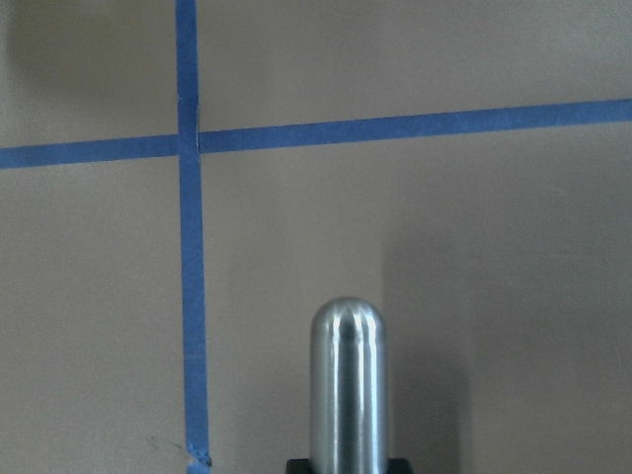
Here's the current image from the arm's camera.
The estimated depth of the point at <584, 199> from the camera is 18.8 cm.
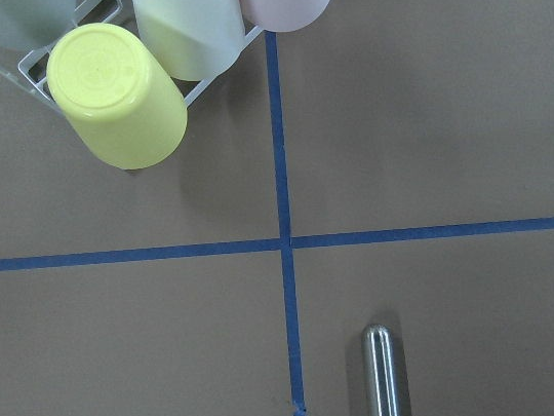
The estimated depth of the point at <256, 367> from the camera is 39.0 cm.
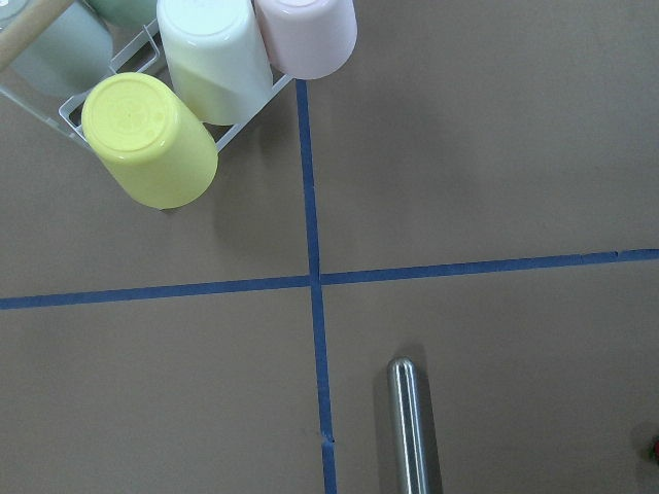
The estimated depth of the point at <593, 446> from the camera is 39.7 cm.
